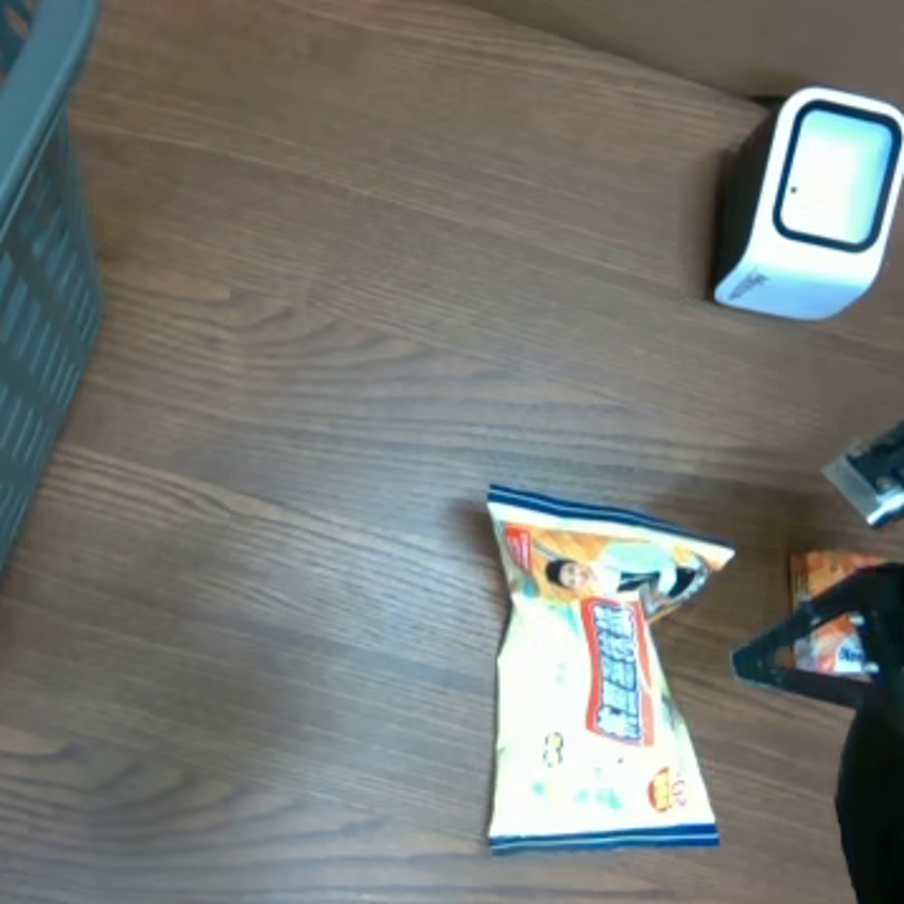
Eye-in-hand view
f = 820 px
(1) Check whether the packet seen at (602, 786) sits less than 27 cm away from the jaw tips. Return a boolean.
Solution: false
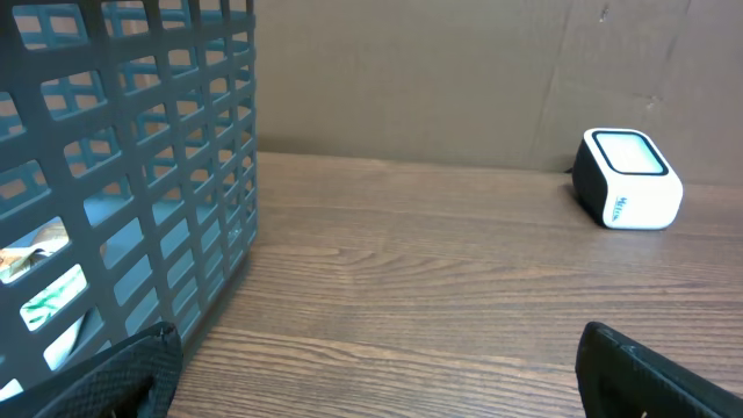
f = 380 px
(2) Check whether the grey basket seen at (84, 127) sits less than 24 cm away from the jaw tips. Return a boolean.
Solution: true
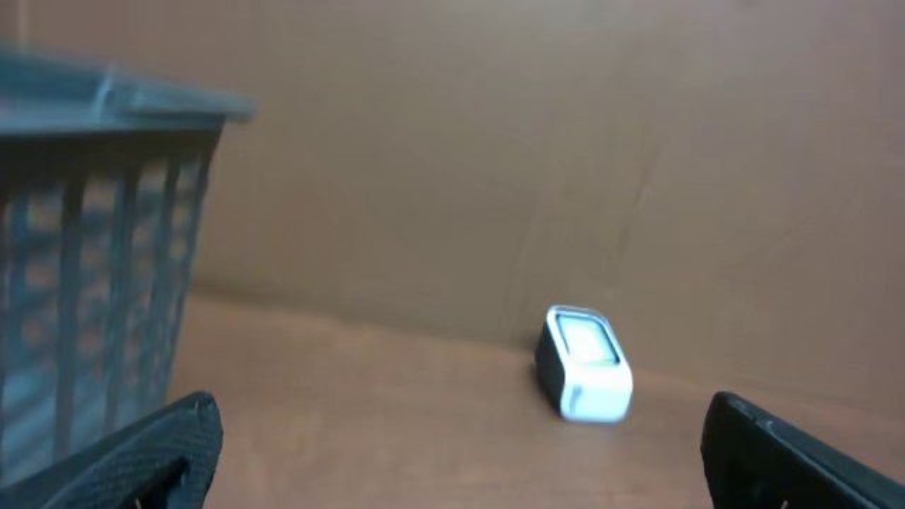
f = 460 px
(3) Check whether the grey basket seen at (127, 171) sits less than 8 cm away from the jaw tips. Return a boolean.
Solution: false
